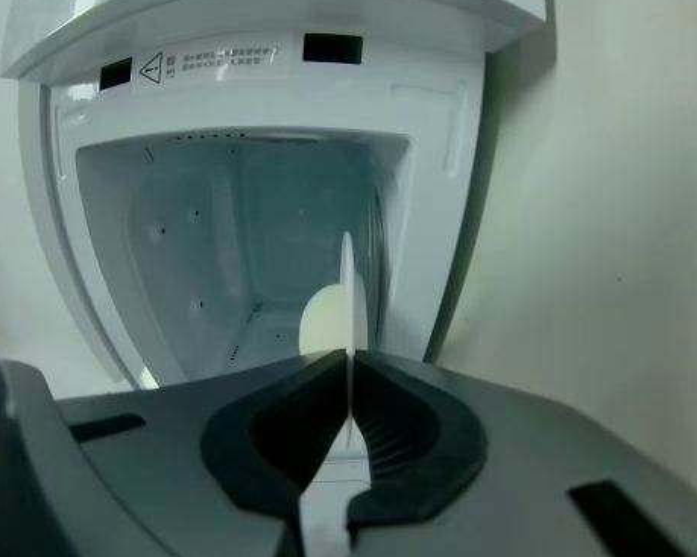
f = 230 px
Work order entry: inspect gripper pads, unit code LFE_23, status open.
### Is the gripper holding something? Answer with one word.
Yes

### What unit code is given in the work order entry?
The unit code is LFE_23.

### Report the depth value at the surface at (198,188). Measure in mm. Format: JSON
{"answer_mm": 228}

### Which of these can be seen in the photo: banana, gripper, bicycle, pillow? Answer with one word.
Gripper

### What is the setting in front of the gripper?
The gripper is at the open front of a white, box-like appliance with a pale wall or panel beside it.

